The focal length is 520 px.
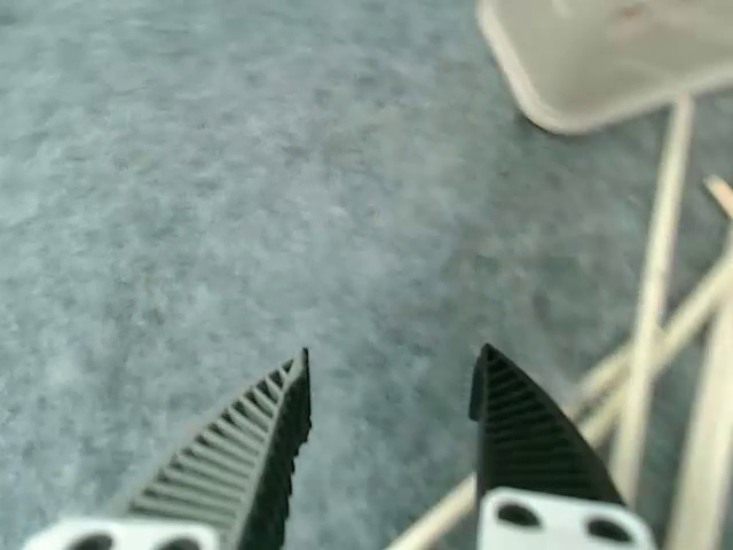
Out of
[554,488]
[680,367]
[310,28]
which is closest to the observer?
[554,488]

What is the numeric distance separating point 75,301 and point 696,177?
0.714 feet

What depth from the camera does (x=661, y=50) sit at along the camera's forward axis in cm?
16.5

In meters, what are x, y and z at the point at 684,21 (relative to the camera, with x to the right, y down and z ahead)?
(0.096, -0.077, 0.155)

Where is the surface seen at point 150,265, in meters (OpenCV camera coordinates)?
(-0.076, -0.004, 0.183)

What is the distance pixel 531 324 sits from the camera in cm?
16.9

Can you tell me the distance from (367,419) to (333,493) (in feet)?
0.08

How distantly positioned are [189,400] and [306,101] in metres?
0.11

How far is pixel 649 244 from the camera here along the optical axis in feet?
0.56

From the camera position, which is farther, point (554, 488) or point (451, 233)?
point (451, 233)

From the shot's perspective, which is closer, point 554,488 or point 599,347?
point 554,488

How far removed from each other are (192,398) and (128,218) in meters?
0.07

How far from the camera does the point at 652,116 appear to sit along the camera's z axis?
179mm

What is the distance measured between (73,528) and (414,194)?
0.14 m

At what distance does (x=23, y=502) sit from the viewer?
171 mm

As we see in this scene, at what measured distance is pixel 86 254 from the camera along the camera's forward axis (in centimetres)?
18.6

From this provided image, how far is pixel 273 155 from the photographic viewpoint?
0.19 metres

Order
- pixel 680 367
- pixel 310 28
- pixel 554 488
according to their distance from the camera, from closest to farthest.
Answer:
1. pixel 554 488
2. pixel 680 367
3. pixel 310 28

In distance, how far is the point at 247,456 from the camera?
90 mm

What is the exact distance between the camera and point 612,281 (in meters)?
0.17

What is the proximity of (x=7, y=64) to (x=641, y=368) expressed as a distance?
263 mm

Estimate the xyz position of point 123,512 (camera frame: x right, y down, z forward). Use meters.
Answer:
(-0.036, 0.035, 0.077)
